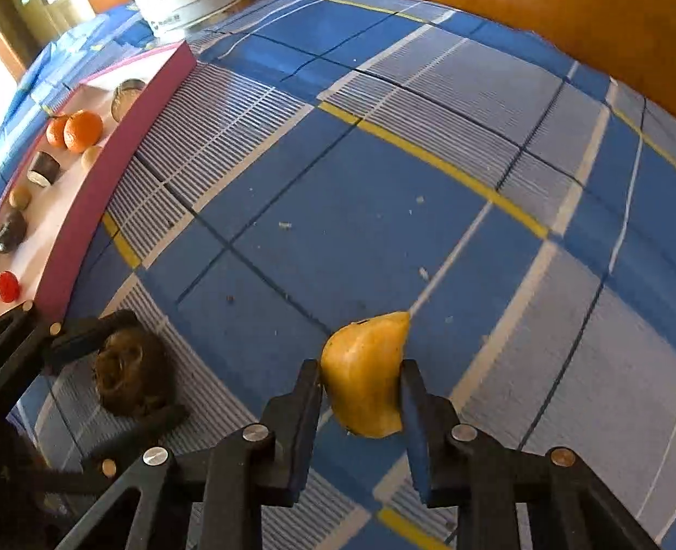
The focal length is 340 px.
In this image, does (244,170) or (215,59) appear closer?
(244,170)

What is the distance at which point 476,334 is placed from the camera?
0.460ft

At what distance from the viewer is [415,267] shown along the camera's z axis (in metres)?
0.156

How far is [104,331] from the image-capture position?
0.138 meters

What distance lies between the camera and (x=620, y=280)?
0.135m

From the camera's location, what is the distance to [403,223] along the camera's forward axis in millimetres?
166

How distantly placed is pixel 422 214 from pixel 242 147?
0.406ft

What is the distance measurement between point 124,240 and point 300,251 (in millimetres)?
122

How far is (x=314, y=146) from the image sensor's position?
193 mm

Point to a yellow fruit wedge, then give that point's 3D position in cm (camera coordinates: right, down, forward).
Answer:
(365, 379), at (0.9, 3.4, 10.6)

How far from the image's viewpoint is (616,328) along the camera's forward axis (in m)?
0.127

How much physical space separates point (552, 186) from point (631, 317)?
89mm

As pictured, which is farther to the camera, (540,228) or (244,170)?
(244,170)

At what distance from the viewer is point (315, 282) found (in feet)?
0.524

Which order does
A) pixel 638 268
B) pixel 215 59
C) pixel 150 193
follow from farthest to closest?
pixel 215 59, pixel 150 193, pixel 638 268

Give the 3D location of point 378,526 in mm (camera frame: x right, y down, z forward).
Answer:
(15, 107, 112)

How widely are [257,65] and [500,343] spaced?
273 mm

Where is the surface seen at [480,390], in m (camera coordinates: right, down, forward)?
(0.062, 0.051, 0.130)
